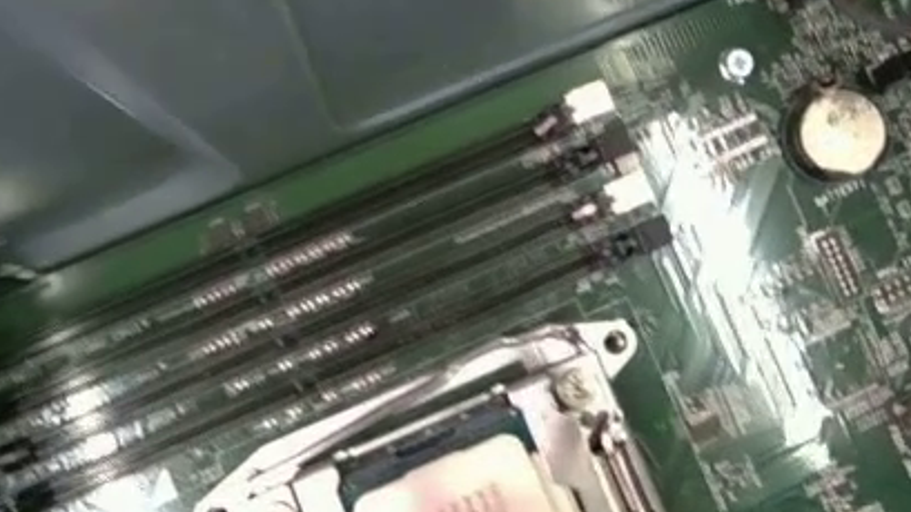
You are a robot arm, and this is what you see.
camera-frame move from the green motherboard at (863,361) to the open metal-framed socket at (618,470): 5.8 centimeters left, 2.1 centimeters down and 1.2 centimeters back
direction to move the coin battery to reach the open metal-framed socket, left or right: left
Looking at the image, the coin battery is positioned relative to the green motherboard at (863,361) in this vertical direction: up.
